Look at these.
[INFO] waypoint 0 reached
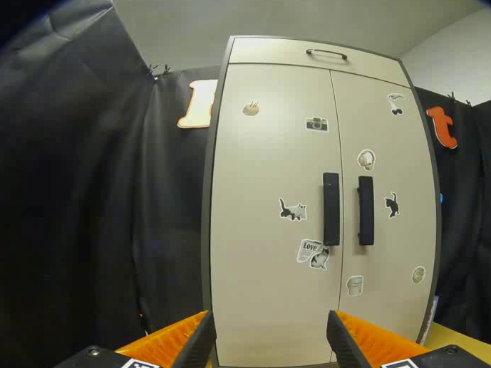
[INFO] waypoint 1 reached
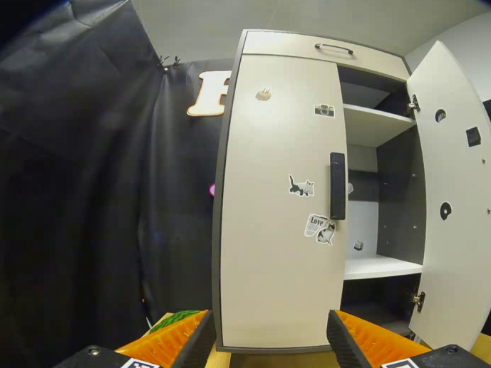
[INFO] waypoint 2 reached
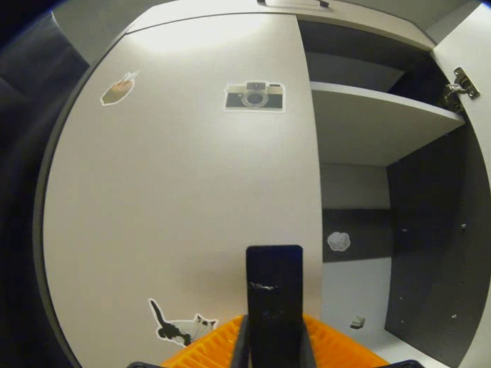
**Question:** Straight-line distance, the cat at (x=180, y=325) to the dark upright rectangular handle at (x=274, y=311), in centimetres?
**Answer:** 7.5 cm

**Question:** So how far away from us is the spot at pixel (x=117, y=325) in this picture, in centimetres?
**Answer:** 12.6 cm

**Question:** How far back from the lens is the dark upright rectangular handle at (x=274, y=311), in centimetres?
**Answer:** 10.1 cm

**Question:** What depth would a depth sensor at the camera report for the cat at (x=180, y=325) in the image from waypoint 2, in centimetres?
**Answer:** 12.4 cm

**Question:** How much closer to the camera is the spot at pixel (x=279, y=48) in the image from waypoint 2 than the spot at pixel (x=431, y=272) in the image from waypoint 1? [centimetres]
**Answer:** 18.2 cm

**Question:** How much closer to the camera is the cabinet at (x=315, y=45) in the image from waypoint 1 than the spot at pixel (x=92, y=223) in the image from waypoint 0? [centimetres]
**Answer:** 10.3 cm

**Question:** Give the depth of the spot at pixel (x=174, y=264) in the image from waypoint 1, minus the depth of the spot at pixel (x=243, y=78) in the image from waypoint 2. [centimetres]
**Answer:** 68.1 cm

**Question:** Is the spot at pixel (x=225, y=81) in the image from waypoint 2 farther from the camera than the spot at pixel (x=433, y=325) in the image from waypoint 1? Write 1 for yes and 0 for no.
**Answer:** 0

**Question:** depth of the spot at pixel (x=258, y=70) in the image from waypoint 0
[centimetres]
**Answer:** 48.2 cm

